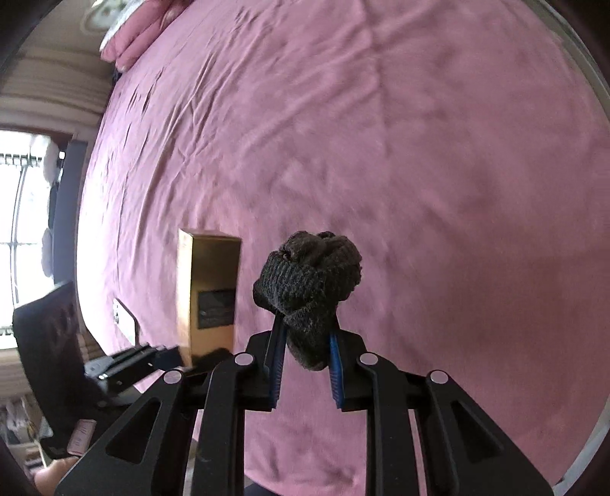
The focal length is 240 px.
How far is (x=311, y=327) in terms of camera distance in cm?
9.9

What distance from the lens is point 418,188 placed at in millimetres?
177

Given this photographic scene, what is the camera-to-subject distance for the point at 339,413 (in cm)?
20.5

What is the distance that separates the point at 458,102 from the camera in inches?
5.98

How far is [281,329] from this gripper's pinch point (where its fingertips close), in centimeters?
2.9

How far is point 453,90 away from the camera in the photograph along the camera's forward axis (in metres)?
0.153

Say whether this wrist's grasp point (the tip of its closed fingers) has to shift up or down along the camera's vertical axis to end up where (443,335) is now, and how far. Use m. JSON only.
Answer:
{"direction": "down", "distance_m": 0.030}

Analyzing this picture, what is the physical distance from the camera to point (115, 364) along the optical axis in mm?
134

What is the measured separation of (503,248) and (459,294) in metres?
0.056

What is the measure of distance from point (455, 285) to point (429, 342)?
0.053 meters

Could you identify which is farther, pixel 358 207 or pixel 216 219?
pixel 216 219

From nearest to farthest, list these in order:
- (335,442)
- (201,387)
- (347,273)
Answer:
(201,387), (347,273), (335,442)

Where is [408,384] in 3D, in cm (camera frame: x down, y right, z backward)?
(4.3, 3.5, -6.4)

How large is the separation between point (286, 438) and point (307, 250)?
27.1 centimetres

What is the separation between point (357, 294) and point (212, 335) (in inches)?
4.96

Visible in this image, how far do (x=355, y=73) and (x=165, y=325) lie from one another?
467 mm

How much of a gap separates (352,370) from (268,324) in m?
0.185

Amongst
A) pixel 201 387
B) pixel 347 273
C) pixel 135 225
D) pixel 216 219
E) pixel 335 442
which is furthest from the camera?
pixel 135 225

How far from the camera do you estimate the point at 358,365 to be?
0.073m

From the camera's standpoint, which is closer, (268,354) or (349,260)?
(268,354)

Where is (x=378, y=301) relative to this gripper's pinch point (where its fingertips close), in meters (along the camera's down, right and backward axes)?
(0.003, 0.064, -0.063)

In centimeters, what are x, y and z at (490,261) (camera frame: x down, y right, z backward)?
(0.4, 15.5, -14.8)

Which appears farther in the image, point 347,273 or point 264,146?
point 264,146

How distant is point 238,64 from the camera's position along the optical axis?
0.281m

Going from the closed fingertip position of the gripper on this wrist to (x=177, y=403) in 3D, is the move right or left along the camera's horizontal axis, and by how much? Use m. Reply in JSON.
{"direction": "left", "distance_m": 0.040}

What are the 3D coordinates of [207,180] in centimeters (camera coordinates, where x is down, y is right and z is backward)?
(-10.7, -13.5, -29.8)

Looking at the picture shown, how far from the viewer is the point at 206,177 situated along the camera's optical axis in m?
0.300
